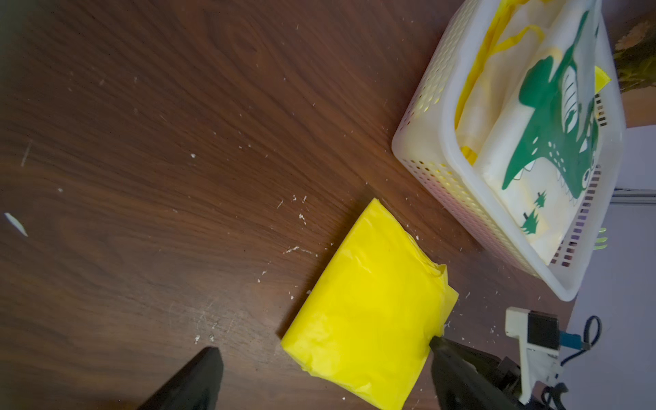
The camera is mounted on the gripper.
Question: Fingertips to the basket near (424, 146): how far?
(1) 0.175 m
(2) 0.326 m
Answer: (1) 0.175 m

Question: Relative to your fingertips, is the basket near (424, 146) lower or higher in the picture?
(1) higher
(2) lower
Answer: (1) higher

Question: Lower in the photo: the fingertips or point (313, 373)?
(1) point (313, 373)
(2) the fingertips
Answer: (1) point (313, 373)

